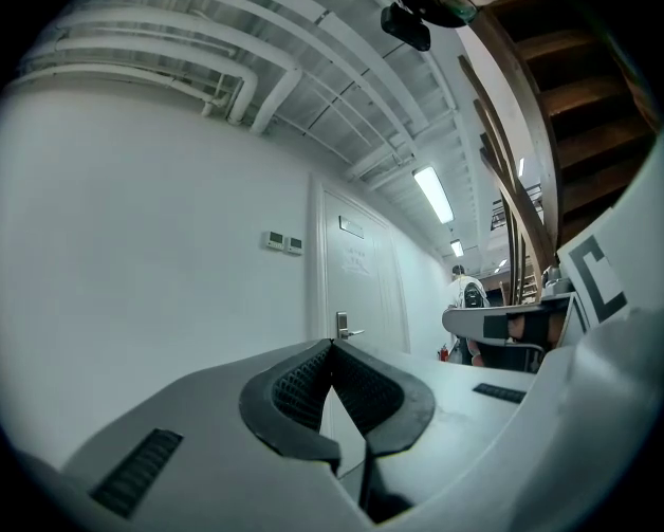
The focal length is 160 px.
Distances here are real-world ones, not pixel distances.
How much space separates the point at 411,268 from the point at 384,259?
819mm

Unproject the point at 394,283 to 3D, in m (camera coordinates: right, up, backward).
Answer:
(0.646, -0.186, -1.573)

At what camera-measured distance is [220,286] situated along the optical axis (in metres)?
0.54

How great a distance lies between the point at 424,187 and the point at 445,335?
3007mm

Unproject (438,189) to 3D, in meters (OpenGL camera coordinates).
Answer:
(1.168, 0.833, -1.467)

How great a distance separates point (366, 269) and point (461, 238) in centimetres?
372.9

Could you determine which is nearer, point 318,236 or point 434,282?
point 318,236

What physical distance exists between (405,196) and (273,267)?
224.7cm

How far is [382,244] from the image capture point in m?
1.59

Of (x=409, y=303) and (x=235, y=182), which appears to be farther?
(x=409, y=303)

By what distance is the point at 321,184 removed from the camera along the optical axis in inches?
45.03

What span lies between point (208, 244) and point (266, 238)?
263 millimetres

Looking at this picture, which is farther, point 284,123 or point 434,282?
point 434,282

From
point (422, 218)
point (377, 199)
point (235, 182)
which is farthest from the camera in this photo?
point (422, 218)

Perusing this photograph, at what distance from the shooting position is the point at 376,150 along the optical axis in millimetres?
1147

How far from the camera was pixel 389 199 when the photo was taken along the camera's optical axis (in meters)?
2.23

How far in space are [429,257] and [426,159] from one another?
2507 mm

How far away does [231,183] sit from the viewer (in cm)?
66.0

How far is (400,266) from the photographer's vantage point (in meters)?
1.78

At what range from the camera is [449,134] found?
1.15 metres

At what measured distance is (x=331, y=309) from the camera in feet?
3.00

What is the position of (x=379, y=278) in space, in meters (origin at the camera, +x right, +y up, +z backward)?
(0.414, -0.112, -1.373)

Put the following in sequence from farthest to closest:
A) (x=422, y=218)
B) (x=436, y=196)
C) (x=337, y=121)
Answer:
(x=422, y=218) → (x=436, y=196) → (x=337, y=121)
